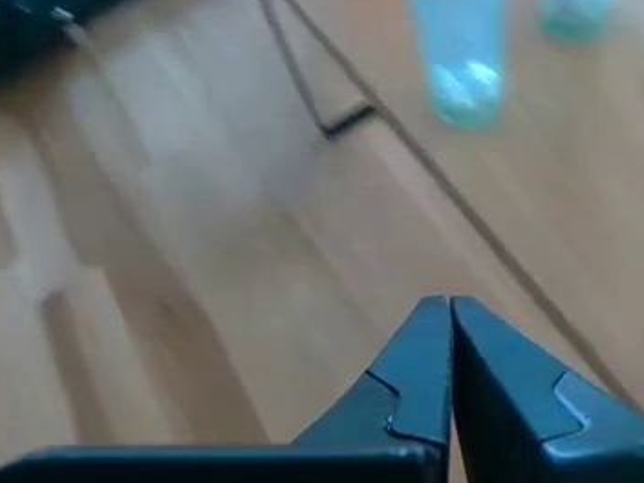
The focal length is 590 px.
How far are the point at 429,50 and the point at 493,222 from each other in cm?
5.1

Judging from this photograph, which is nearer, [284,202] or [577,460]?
[577,460]

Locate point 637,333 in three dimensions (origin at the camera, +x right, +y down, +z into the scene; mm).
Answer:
(78, 23, 138)

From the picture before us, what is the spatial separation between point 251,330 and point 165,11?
0.28 m

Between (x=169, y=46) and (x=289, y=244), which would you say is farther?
(x=169, y=46)

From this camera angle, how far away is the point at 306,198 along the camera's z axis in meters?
0.36

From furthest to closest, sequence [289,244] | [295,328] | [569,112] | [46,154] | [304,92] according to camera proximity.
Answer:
[46,154]
[304,92]
[289,244]
[295,328]
[569,112]

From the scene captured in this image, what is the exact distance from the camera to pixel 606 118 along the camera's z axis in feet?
0.55

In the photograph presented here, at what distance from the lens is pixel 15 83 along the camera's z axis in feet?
1.58

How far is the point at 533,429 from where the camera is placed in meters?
0.06

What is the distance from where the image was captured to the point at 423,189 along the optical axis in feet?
1.12

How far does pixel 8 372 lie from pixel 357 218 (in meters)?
0.22

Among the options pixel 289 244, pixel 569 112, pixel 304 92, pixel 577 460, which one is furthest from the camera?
pixel 304 92

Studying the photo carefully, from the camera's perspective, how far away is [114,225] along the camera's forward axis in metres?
0.39

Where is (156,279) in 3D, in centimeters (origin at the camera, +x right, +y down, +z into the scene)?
(-9.6, 2.2, 36.5)

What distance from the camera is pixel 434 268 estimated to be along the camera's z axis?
12.54 inches

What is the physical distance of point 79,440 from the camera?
33.2 cm

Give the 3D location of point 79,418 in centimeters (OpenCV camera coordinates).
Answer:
(-12.7, 9.4, 33.7)

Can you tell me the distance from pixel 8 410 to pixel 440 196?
0.27 m

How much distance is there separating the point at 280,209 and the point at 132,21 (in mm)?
231

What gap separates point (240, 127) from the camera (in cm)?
40.1

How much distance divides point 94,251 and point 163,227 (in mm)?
46

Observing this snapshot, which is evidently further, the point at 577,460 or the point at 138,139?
the point at 138,139
